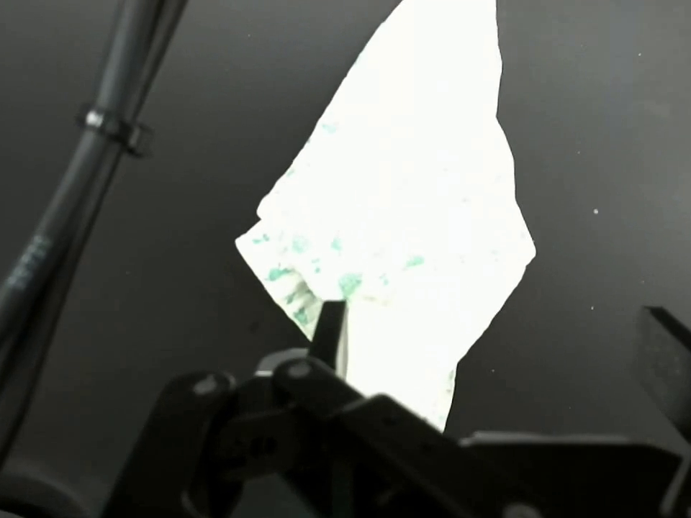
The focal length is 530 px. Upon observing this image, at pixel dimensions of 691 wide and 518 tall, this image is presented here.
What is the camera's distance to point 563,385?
1.069 ft

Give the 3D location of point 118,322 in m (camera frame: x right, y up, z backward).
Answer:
(-0.135, -0.038, -0.330)

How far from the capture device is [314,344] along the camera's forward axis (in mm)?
130

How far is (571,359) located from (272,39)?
25.7cm

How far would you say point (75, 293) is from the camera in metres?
0.326

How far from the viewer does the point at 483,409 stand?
333mm

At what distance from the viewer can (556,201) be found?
295 mm

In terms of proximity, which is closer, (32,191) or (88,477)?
(32,191)

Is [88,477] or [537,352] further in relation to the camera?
[88,477]

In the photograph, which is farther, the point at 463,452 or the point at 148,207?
the point at 148,207

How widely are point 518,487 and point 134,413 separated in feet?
1.056

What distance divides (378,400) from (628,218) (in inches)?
10.17

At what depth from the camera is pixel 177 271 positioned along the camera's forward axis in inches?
12.58

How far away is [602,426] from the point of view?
332mm

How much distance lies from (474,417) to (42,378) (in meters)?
0.270

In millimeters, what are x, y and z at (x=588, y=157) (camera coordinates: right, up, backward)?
(137, 58, -287)

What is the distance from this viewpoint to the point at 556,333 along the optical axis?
31.6 cm
